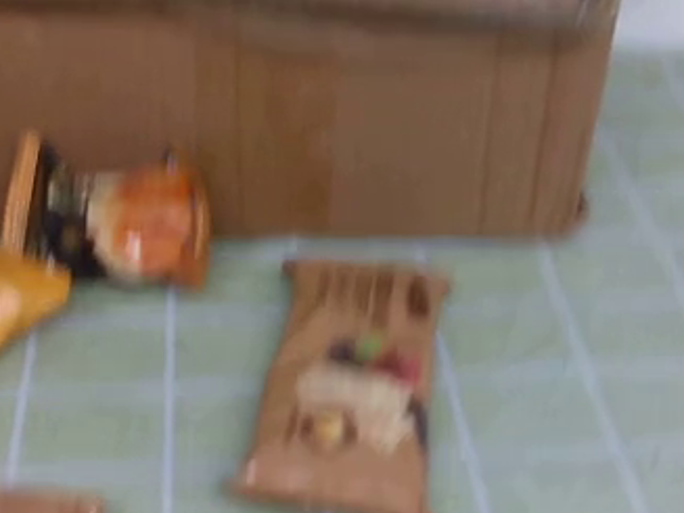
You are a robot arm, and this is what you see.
When the point at (x=421, y=237) and the point at (x=239, y=417) are compared by camera distance, the farther is the point at (x=421, y=237).
The range from the camera to the point at (x=59, y=179) is 47.2 cm.
From the point at (x=15, y=187) to the point at (x=139, y=112) it is 5.3 cm.
From the lens, the point at (x=139, y=112) is about 46.9 cm away.
